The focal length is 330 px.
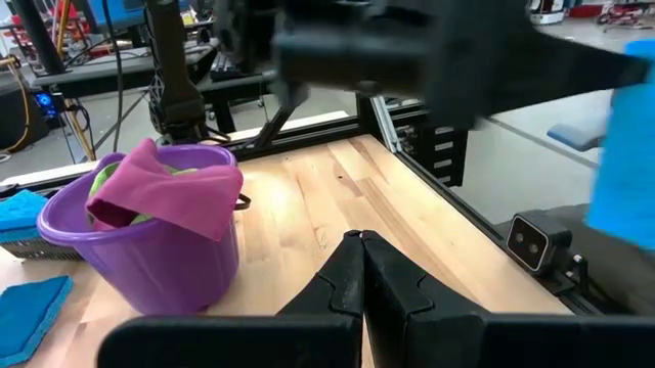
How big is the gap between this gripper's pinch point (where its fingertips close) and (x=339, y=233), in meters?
0.315

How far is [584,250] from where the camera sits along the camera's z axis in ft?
2.002

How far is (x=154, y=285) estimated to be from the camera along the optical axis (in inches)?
11.24

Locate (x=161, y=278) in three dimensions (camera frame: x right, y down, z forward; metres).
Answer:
(-0.145, 0.078, 0.281)

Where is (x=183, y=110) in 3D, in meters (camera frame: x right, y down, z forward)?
(-0.248, -0.130, 0.558)

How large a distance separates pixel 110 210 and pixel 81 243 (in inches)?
1.22

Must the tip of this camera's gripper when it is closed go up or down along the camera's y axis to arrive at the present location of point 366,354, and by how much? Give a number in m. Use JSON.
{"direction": "down", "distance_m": 0.121}

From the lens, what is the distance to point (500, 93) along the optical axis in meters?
0.181

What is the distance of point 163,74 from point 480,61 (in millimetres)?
502

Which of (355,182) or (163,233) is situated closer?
(163,233)

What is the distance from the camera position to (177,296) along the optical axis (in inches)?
11.97

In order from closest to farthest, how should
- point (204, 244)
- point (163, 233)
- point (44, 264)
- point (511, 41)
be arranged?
point (511, 41), point (163, 233), point (204, 244), point (44, 264)

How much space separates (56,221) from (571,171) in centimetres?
236.1

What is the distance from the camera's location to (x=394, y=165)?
565mm

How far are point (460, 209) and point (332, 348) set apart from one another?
435 mm

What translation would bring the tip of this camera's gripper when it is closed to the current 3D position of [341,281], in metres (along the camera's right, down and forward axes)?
(-0.008, 0.001, -0.039)

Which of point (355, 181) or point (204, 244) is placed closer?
point (204, 244)

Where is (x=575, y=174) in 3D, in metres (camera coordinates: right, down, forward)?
(1.425, -0.078, 1.909)

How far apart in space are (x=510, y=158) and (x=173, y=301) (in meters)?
2.301

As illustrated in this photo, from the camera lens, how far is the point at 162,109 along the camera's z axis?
53.9 centimetres

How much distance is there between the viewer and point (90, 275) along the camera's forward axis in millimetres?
406

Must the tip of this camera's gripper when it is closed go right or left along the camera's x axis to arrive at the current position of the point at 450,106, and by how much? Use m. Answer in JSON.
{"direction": "right", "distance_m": 0.039}

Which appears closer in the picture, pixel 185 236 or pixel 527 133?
pixel 185 236

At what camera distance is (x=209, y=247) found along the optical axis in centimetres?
30.0

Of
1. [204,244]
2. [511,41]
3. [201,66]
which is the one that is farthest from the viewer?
[201,66]

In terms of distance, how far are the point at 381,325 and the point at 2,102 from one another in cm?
497.3

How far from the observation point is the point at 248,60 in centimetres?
26.6
